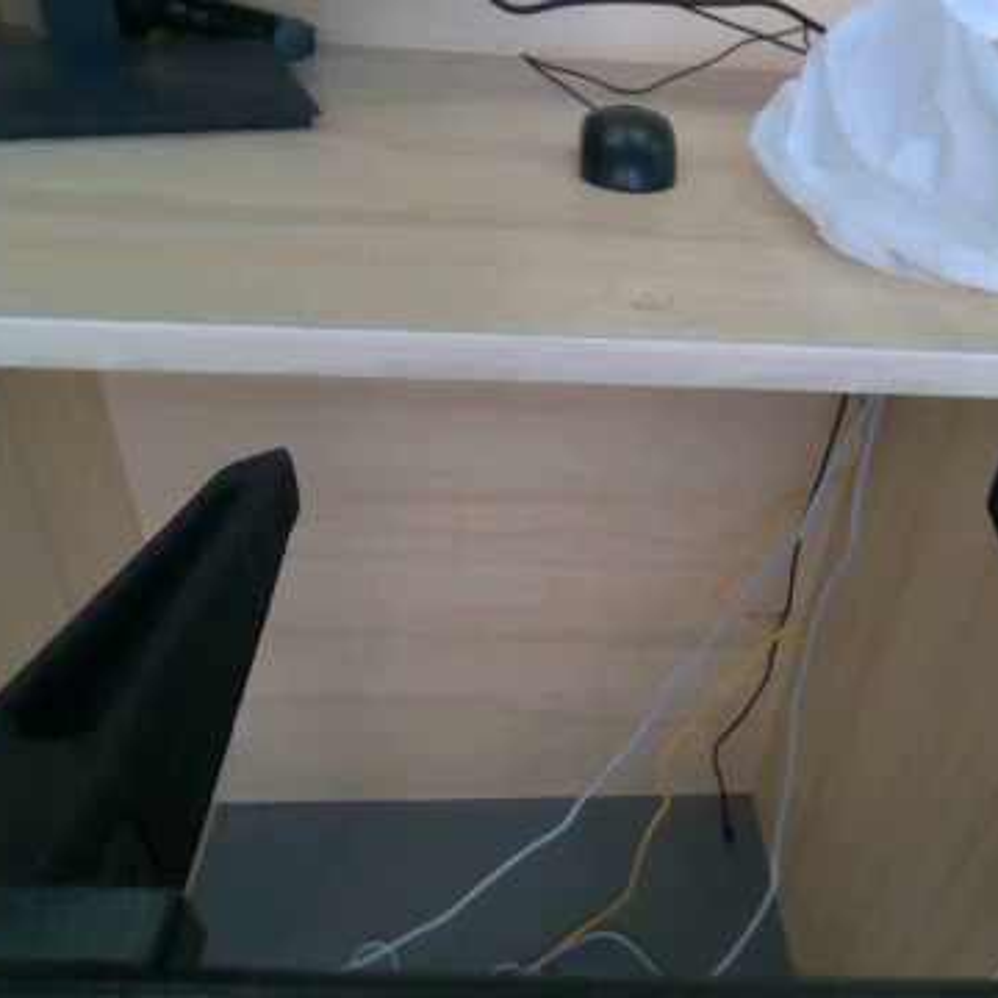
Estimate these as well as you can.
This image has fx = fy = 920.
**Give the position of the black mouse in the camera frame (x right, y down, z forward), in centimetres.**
2.4, -20.2, 48.3

